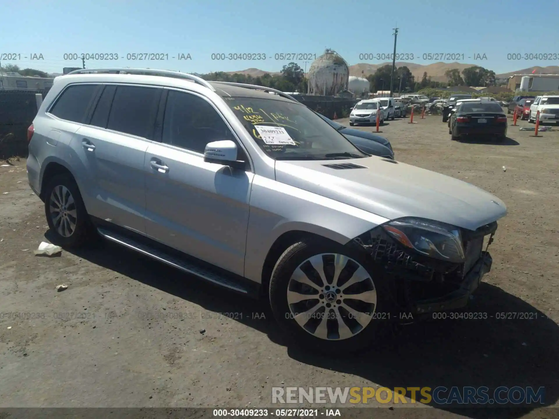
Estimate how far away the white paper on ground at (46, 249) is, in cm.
505.5
